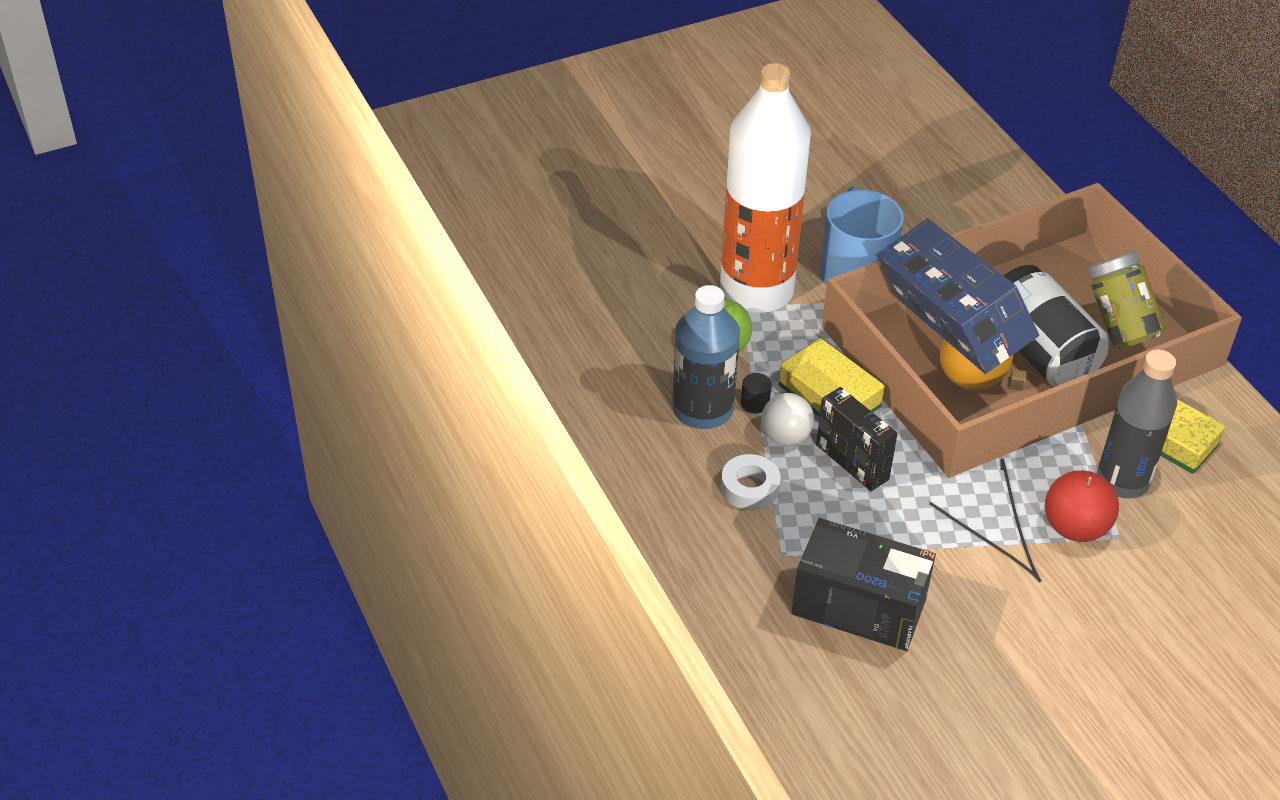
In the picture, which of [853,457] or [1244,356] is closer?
[853,457]

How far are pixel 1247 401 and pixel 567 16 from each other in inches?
81.14

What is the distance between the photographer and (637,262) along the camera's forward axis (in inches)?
86.34

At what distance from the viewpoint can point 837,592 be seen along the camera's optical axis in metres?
1.784

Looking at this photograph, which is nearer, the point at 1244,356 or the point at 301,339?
the point at 301,339

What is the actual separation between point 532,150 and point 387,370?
0.491 meters

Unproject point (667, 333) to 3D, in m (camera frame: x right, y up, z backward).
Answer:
(0.032, 0.077, -2.110)

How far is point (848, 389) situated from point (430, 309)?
21.06 inches

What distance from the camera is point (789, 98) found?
6.422 feet

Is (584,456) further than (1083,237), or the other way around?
(1083,237)

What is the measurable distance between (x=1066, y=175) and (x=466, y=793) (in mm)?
1761

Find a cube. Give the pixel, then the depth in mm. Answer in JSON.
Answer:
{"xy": [1018, 379], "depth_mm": 2042}

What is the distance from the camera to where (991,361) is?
193.6 cm

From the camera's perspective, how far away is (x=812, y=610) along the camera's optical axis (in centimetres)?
181.8

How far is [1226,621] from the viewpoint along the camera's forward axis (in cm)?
184.0

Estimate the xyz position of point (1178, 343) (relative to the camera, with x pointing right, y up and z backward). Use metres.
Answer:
(0.590, 0.062, -2.007)

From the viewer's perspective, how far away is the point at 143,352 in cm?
307.7

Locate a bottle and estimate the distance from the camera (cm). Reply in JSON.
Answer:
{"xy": [705, 362], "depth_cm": 193.3}

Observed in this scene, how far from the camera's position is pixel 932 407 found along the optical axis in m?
1.945
